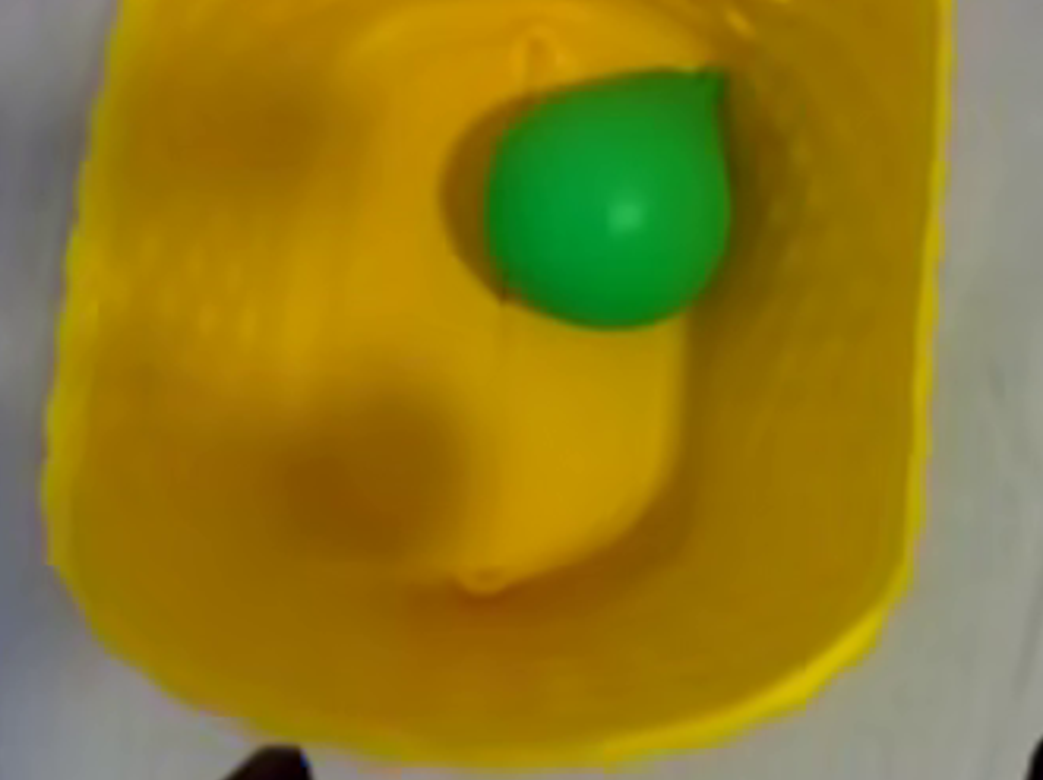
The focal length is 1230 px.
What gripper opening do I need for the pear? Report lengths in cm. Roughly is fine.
6
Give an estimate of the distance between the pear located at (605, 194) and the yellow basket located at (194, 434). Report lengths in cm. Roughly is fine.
12
